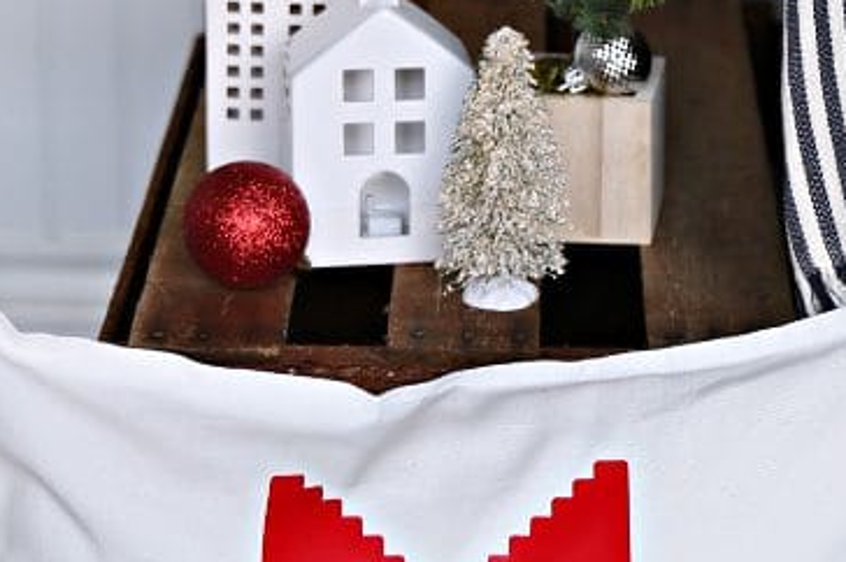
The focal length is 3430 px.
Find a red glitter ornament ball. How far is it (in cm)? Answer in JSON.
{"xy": [245, 224], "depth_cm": 182.7}
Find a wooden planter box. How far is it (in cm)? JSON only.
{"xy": [614, 161], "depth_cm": 189.4}
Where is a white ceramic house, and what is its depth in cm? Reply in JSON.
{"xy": [261, 15], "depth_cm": 195.4}
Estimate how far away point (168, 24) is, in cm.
270.7
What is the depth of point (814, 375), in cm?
165.4
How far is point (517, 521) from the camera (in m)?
1.629
